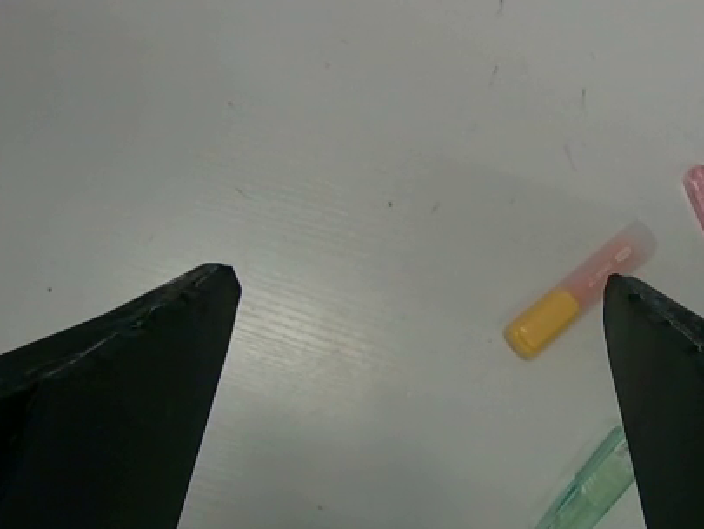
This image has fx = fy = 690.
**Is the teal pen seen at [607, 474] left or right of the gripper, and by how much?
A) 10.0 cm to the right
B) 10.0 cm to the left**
A

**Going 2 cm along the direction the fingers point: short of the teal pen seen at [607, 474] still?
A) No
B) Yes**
B

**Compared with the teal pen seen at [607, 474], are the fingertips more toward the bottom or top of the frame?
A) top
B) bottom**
A

